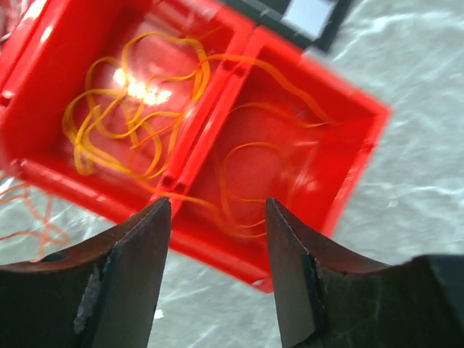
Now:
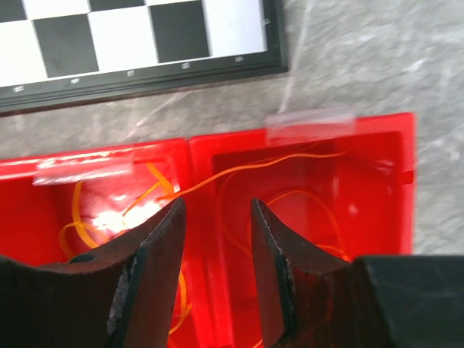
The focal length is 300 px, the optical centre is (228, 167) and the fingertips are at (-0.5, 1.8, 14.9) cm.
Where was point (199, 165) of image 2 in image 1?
[248, 54]
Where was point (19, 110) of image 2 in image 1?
out of view
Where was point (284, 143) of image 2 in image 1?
[308, 72]
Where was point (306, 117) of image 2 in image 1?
[330, 64]
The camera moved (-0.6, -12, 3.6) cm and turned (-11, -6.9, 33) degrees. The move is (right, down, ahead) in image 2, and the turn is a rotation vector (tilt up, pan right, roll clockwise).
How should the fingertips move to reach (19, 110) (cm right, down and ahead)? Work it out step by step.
Match in image 1: out of view, so can't triangulate
Estimated depth ≈ 19.2 cm
Right of the camera ≈ -13.6 cm
Down from the camera ≈ -3.7 cm
From the fingertips = (right, down, depth) − fingertips = (-13.6, -3.7, 19.2) − (-0.5, 1.8, 14.9) = (-13.1, -5.5, 4.3) cm
Between the fingers? no
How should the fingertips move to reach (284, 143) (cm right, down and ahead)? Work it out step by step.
Match in image 1: (308, 72)
Lens distortion: small
Without the rotation = (308, 72) rotated by (11, 6.9, -33) degrees = (264, -42)
Disparity in y = -42 − 143 = -185 px
Pixels from centre = -42 − 167 = -209 px
Depth = (focal length × move down − pixels from centre × move ahead) / disparity = (300 × (-12) − (-209) × 3.6) / (-185) = (-3600 − (-752.4)) / (-185) = -2847.6 / (-185) = 15.4 cm
Right of the camera = (x − centre x) × depth / focal length = (284 − 228) × 15.4 / 300 = 2.9 cm
Down from the camera = (y − centre y) × depth / focal length = (143 − 167) × 15.4 / 300 = -1.2 cm
From the fingertips = (right, down, depth) − fingertips = (2.9, -1.2, 15.4) − (-0.5, 1.8, 14.9) = (3.4, -3.0, 0.5) cm
Between the fingers? no
